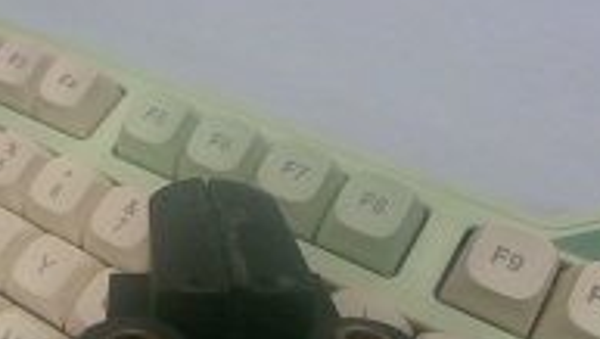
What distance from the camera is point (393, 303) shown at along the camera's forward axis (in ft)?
0.476

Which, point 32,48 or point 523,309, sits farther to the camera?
point 32,48

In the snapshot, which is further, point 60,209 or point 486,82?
point 486,82

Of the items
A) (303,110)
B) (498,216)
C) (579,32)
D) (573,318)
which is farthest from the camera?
(579,32)

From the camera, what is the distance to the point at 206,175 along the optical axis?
0.522ft

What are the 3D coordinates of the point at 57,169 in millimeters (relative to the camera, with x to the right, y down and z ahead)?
(-59, 0, 157)

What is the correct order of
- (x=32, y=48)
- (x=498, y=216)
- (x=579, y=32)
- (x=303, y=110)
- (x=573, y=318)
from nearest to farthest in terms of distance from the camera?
(x=573, y=318) < (x=498, y=216) < (x=32, y=48) < (x=303, y=110) < (x=579, y=32)

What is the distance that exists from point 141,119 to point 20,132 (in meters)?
0.037

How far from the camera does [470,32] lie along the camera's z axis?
245 mm

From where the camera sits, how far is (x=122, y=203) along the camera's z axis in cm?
15.1

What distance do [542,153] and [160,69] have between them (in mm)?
122

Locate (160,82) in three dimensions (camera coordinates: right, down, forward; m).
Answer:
(-0.039, -0.024, 0.187)

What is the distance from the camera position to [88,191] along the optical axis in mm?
153

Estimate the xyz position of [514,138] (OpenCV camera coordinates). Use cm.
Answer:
(6.0, -0.8, 21.6)

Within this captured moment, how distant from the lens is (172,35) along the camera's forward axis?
24.6 cm

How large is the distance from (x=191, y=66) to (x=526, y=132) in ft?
0.350

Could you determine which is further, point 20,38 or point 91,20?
point 91,20

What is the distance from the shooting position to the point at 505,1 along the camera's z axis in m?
0.255

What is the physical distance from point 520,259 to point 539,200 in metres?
0.065

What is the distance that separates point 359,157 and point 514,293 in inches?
1.91

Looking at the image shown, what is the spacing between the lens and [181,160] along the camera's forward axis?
0.527ft

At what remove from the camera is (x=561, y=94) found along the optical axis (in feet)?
0.744

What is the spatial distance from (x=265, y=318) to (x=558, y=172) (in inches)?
6.24
